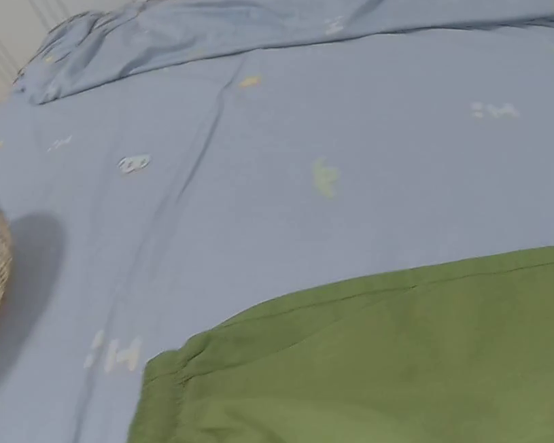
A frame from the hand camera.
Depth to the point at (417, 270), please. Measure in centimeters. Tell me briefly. The camera sees the point at (417, 270) at a depth of 23.4 centimeters.
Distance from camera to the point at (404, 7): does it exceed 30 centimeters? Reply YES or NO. YES
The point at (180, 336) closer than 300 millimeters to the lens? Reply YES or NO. YES
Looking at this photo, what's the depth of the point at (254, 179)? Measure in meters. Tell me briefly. Looking through the camera, the point at (254, 179) is about 0.339 meters away.
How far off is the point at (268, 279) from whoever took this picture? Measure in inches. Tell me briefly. Looking through the camera, the point at (268, 279) is about 10.2 inches away.
